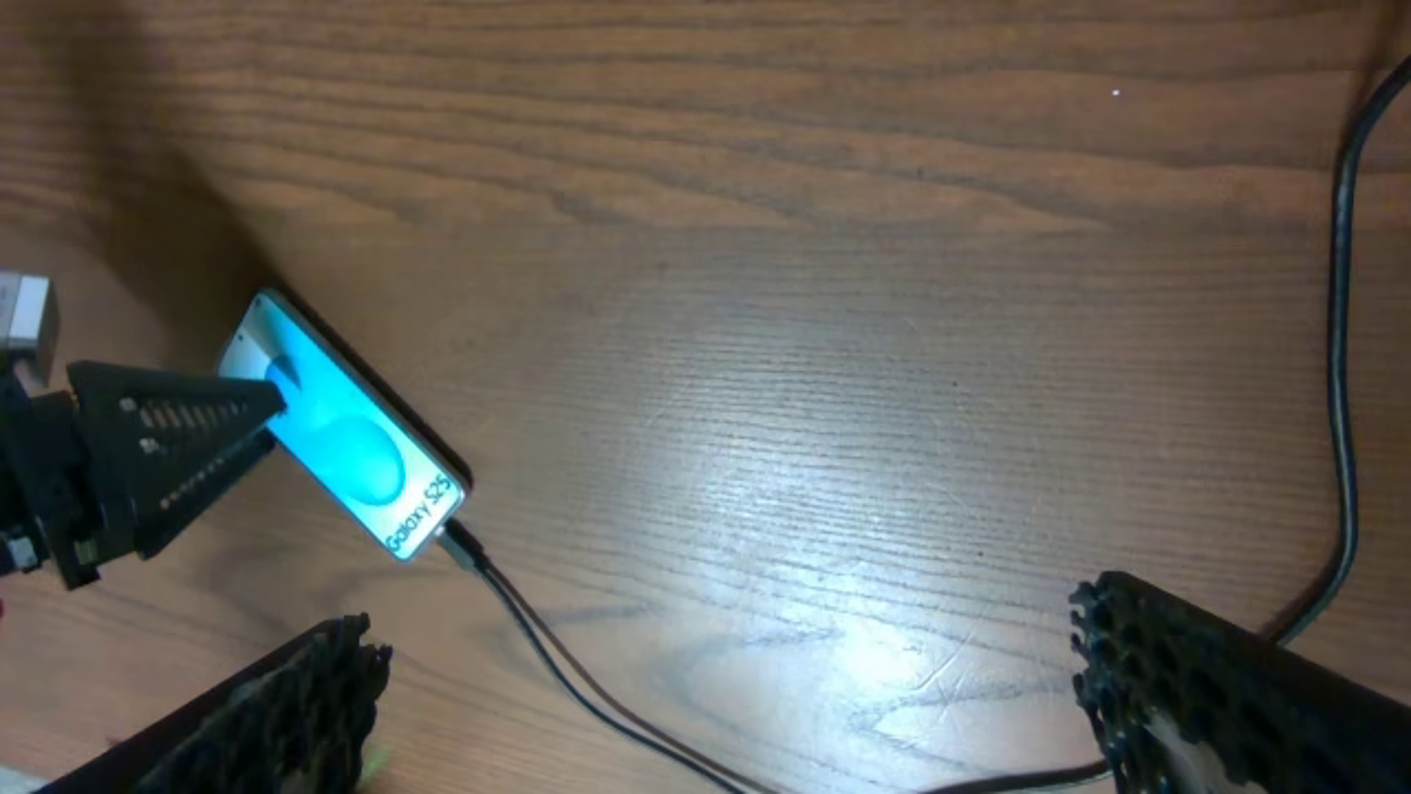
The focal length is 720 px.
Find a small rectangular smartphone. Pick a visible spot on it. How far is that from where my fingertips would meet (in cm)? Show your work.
Where the fingertips would meet: pixel (697, 656), depth: about 9.5 cm
Small rectangular smartphone: pixel (340, 428), depth: about 35.8 cm
Forward = object depth - fingertip depth = 35.8 - 9.5 = 26.3 cm
Right of the fingertips: about -18.0 cm
Down from the fingertips: about -1.7 cm
Total distance = sqrt(forward^2 + right^2 + down^2) = sqrt(26.3^2 + (-18.0)^2 + (-1.7)^2) = 31.9 cm
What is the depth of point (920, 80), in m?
0.245
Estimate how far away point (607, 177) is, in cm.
28.8
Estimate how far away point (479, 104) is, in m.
0.294
